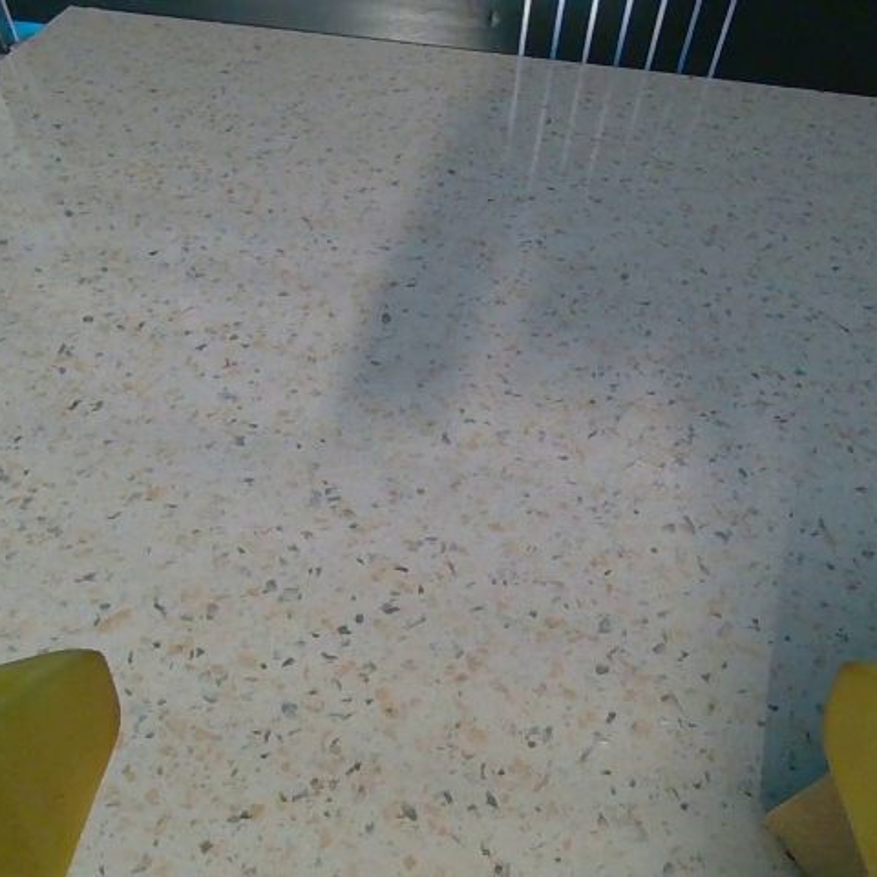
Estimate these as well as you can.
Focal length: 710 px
Q1. Within 5 centimeters, is the end effector aimed at the box at pixel (x=804, y=832)?
A1. no

Q2. how far forward must the claw go to be level with the box at pixel (x=804, y=832)
I need it in cm. Roughly is fine.
A2. 2 centimeters ahead.

